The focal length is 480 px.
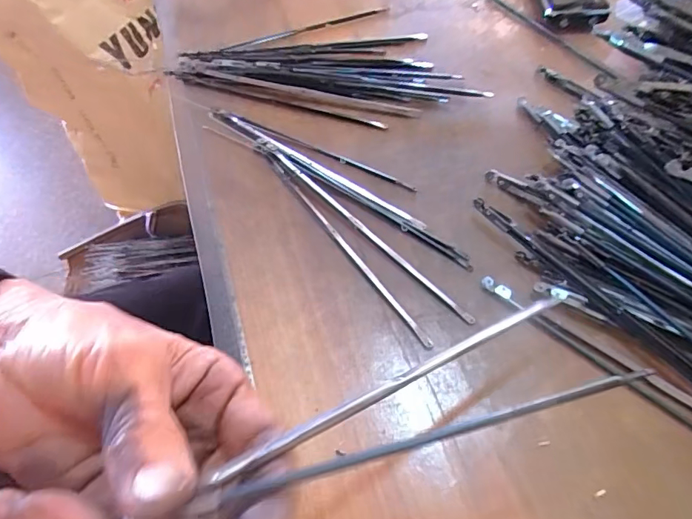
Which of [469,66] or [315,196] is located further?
[469,66]

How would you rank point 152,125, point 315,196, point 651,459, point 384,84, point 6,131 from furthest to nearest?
point 6,131 → point 152,125 → point 384,84 → point 315,196 → point 651,459

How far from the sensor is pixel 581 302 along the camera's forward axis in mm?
257

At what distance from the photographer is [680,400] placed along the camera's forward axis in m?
0.234

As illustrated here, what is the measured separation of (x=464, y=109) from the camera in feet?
1.157

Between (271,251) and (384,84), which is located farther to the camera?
(384,84)

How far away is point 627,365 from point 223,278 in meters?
0.229

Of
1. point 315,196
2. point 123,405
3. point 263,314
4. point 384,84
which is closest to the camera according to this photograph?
point 123,405

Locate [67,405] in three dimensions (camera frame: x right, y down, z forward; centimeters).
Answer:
(-9.6, 5.0, 16.6)

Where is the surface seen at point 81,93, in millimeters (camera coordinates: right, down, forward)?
(-435, -274, 785)

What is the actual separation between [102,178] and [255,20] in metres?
0.699

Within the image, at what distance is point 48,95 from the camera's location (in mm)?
815

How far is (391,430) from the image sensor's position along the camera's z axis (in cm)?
23.7

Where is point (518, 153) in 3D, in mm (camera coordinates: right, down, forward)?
(121, -75, 332)

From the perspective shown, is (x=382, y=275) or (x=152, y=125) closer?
(x=382, y=275)

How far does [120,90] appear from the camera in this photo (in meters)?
0.731

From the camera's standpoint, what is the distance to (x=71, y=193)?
3.964 feet

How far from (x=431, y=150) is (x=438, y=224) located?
0.063m

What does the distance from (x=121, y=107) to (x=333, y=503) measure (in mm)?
742

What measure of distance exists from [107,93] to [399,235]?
0.657 meters

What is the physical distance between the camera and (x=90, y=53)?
0.684 meters

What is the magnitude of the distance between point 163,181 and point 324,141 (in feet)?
2.155

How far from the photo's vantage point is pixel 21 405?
0.563 feet
